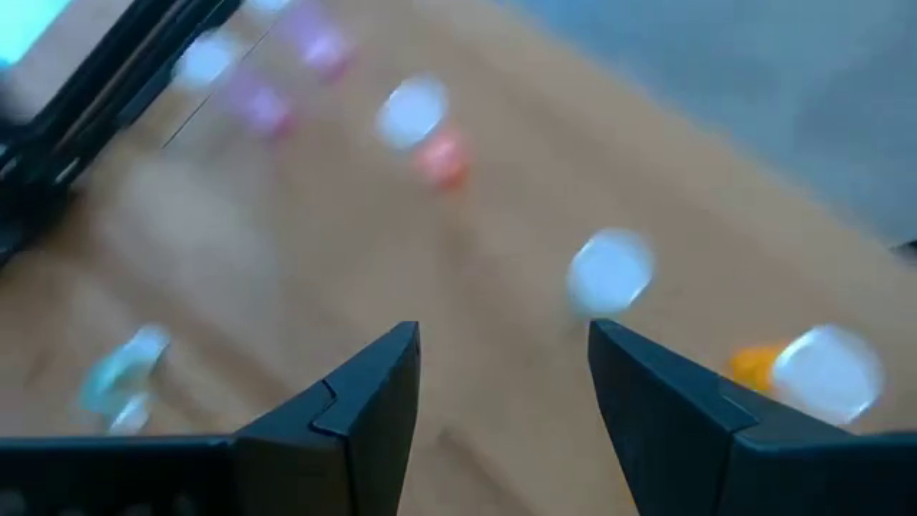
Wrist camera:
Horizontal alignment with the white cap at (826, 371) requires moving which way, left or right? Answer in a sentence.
The white cap at (826, 371) is positioned to the gripper's right.
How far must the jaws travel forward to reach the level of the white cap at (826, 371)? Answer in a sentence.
The remaining forward travel before the fingers are even with the white cap at (826, 371) is 32 millimetres.
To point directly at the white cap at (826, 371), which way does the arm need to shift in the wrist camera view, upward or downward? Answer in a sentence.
Going by the hand-eye camera, the hand must shift toward the white cap at (826, 371) down.
